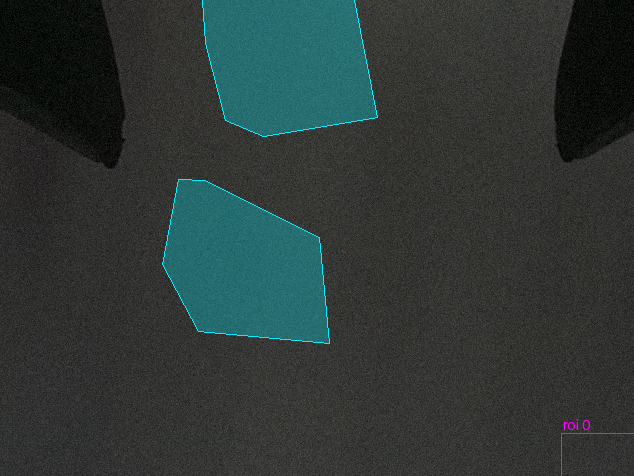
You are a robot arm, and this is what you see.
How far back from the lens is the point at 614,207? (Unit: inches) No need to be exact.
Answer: 11
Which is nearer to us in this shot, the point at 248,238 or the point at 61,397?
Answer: point at 248,238
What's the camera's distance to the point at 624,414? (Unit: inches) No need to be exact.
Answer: 11
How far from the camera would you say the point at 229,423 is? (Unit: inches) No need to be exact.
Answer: 15
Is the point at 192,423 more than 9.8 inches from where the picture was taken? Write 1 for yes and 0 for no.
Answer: 1
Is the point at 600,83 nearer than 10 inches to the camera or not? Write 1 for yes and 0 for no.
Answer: 1
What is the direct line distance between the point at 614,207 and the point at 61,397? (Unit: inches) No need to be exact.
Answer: 14
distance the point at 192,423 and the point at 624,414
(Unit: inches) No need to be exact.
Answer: 9
